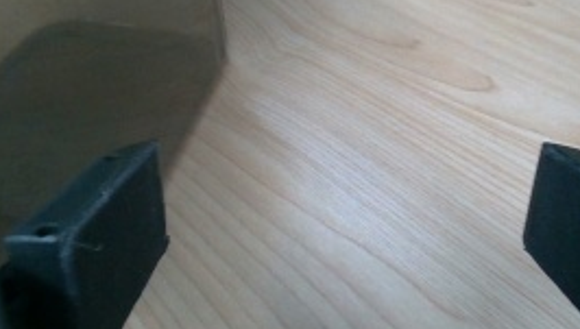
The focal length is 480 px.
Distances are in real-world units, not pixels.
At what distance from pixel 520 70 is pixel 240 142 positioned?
0.129 m

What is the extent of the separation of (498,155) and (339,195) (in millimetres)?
65

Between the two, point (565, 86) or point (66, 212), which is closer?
point (66, 212)

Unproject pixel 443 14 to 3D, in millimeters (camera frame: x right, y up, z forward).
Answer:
(78, 77, 237)

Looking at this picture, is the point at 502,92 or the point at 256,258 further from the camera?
the point at 502,92

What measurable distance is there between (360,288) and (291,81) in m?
0.103

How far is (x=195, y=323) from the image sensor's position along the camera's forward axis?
15.9 cm

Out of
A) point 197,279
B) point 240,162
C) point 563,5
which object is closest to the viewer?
point 197,279

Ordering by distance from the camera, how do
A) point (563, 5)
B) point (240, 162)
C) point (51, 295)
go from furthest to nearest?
point (563, 5)
point (240, 162)
point (51, 295)

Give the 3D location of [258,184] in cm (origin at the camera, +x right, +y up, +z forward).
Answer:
(-1.2, -0.8, 18.9)

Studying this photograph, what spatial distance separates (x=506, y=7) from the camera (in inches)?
9.26

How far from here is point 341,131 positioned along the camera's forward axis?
200 millimetres

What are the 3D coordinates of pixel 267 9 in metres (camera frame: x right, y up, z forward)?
(-0.012, 0.084, 0.255)

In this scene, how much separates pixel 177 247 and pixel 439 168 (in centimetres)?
10.4

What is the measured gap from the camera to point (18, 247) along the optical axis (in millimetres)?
65

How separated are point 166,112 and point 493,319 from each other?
0.484ft

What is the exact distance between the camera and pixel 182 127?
0.692 feet

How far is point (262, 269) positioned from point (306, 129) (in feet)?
0.211

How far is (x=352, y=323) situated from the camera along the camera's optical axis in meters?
0.153

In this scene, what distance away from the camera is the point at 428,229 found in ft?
0.556

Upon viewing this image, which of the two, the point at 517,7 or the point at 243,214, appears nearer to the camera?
the point at 243,214

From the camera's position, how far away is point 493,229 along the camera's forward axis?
16.7 centimetres

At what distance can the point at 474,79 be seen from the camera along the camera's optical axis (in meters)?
0.209
